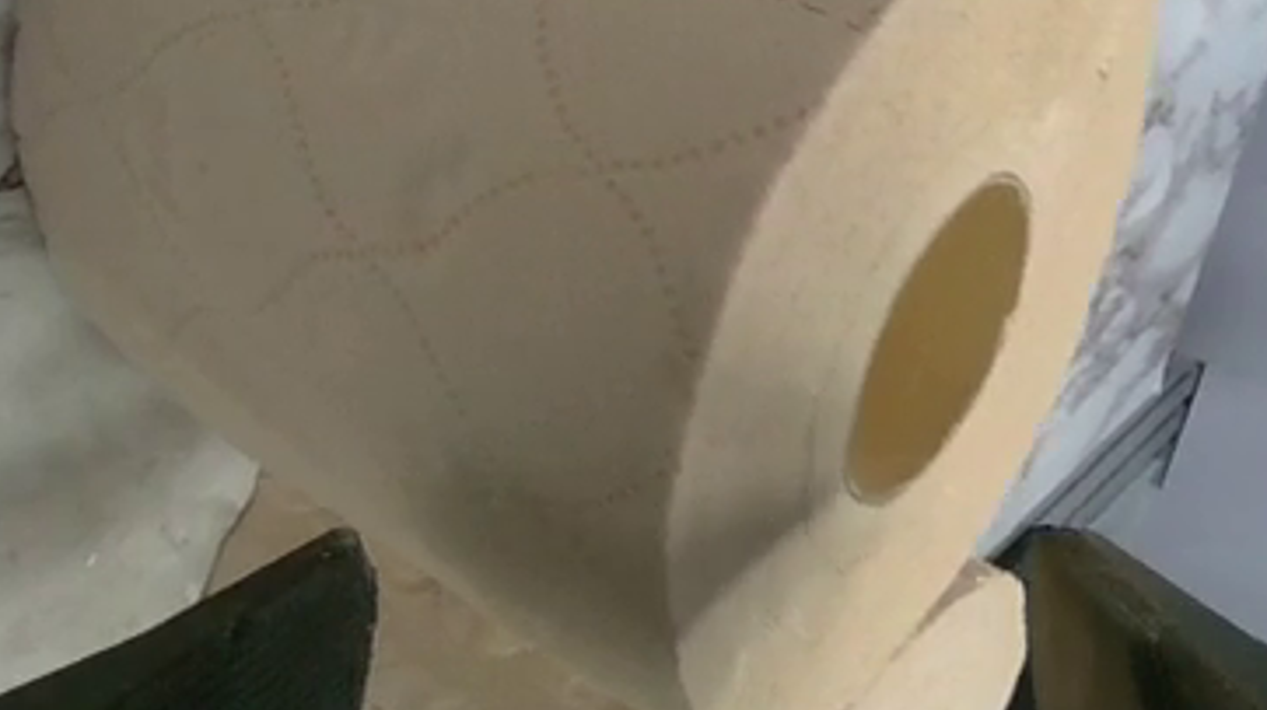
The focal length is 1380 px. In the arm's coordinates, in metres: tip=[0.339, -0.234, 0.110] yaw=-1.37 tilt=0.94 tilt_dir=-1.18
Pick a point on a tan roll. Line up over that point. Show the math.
Tan roll: pixel (586, 120)
Where the gripper would land: (698, 555)
Error right in the image ≈ -0.003 m
Error up in the image ≈ 0.053 m
Image right, in the arm's axes = (cos(yaw), sin(yaw)) = (cos(-1.37), sin(-1.37)) = (0.199, -0.980)
Image up, in the arm's axes = (-sin(yaw), cos(yaw)) = (0.980, 0.199)
Move = error right × image right + error up × image up = -0.003 × (0.199, -0.980) + 0.053 × (0.980, 0.199) = (0.051, 0.013) m
New position = tip + move = (0.339, -0.234) + (0.051, 0.013) = (0.390, -0.221) m
Distance to move = √(0.051² + 0.013²) = 0.053 m
Lined up already (within 0.02 m)? 0.053 ≥ 0.02, so no
